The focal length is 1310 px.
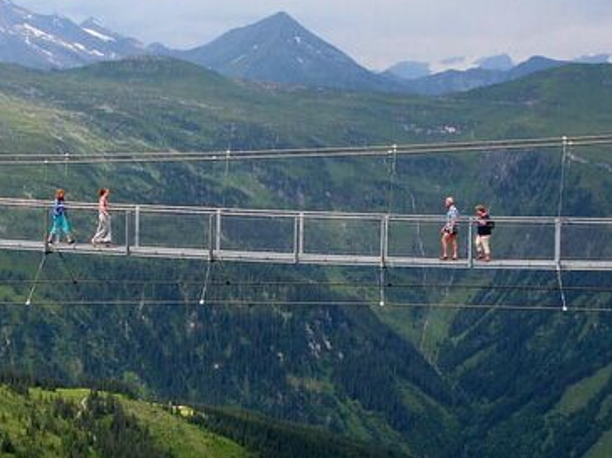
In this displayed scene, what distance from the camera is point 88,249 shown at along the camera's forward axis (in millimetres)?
52676

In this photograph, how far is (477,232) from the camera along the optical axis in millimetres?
51131

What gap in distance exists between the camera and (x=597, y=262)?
51.6 m

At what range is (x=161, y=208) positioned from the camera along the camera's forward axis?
47413 millimetres

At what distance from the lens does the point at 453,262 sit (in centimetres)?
4971

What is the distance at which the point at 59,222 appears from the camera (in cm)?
5381
